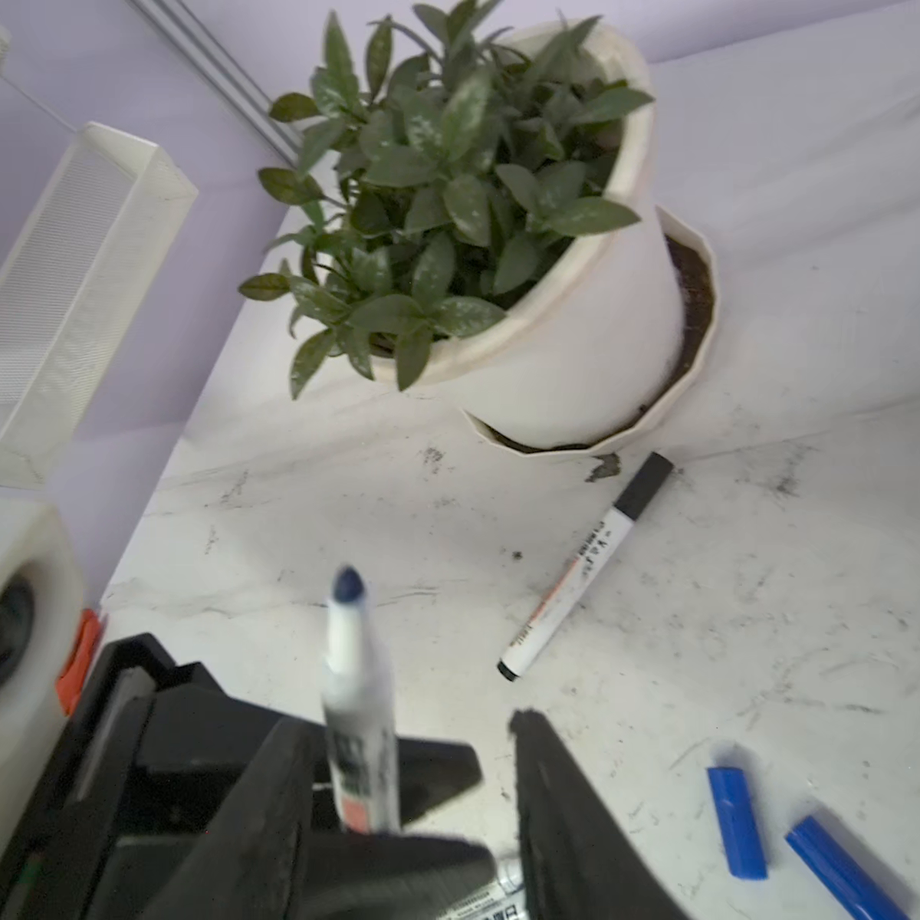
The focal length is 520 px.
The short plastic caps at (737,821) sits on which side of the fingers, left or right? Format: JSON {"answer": "right"}
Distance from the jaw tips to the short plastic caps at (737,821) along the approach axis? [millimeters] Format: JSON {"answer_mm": 55}
